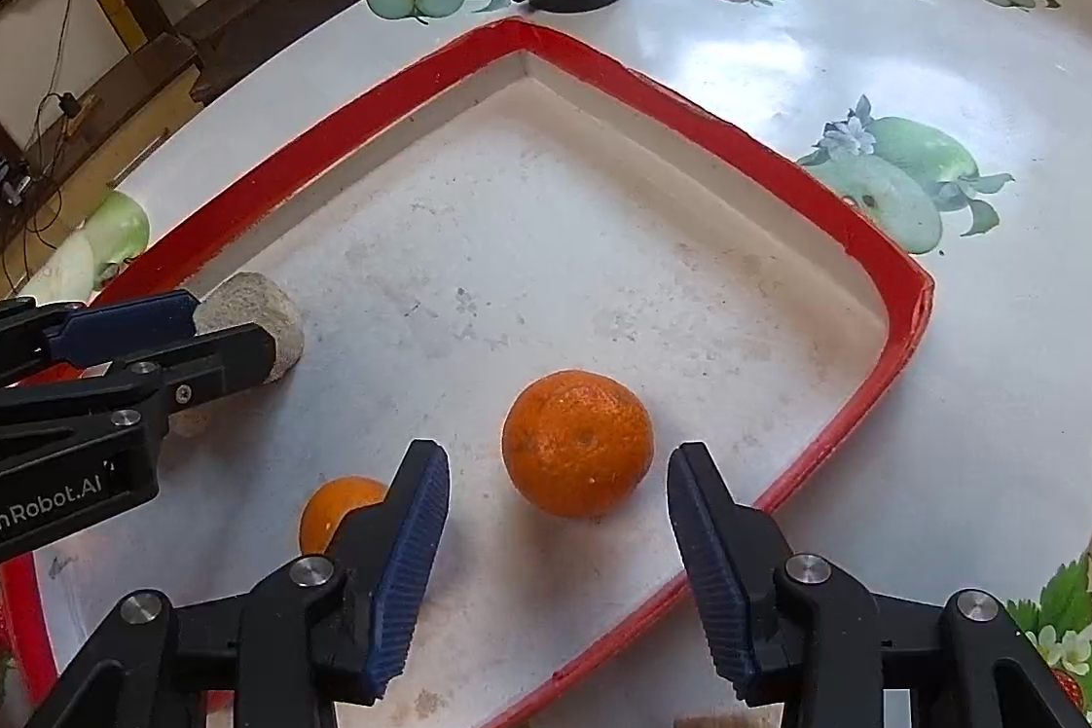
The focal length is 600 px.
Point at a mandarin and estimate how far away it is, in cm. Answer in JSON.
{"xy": [341, 494], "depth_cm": 13.4}
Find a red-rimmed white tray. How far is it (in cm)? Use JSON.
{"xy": [519, 209], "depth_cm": 21.3}
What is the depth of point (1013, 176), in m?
0.188
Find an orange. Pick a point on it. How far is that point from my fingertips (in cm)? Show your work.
Where the fingertips would meet: at (558, 467), depth: about 12.9 cm
Orange: at (578, 433), depth: about 13.3 cm
Forward = object depth - fingertip depth = 13.3 - 12.9 = 0.4 cm
Right of the fingertips: about 0.5 cm
Down from the fingertips: about -0.7 cm
Straight-line distance = sqrt(forward^2 + right^2 + down^2) = sqrt(0.4^2 + 0.5^2 + (-0.7)^2) = 0.9 cm
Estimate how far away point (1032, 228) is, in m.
0.174
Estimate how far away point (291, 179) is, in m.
0.222
